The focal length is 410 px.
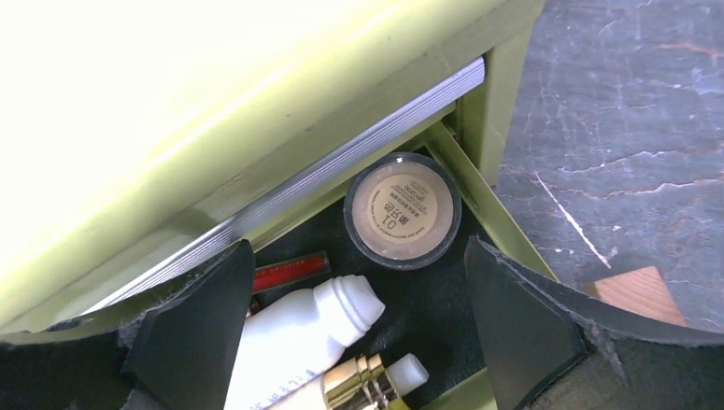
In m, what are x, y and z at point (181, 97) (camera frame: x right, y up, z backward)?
(-0.042, 0.025, -0.093)

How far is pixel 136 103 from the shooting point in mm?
95

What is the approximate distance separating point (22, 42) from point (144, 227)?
2.39 inches

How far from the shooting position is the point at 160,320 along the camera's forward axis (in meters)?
0.080

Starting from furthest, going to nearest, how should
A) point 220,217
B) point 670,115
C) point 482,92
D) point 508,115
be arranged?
point 670,115, point 508,115, point 482,92, point 220,217

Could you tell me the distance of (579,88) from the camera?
0.853ft

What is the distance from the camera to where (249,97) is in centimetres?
9.1

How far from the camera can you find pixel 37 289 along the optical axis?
0.320ft

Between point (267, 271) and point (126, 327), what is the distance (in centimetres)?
15.3

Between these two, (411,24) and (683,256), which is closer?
(411,24)

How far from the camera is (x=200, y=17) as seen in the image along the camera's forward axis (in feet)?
0.316

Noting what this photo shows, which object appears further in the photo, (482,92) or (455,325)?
(455,325)

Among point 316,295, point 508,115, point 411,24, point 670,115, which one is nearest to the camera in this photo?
point 411,24

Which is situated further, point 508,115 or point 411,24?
point 508,115

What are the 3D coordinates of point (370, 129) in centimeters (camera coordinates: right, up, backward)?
(0.3, 2.3, -12.1)

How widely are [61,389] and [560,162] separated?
258 mm

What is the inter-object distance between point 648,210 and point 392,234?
0.150 m

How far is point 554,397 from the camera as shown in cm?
8.1

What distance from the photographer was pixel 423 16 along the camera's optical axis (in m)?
0.091

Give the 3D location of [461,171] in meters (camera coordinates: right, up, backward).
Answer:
(0.053, 0.018, -0.214)

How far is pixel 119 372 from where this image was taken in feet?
0.218

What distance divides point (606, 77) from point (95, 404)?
0.990 ft

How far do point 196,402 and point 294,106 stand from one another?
0.075m
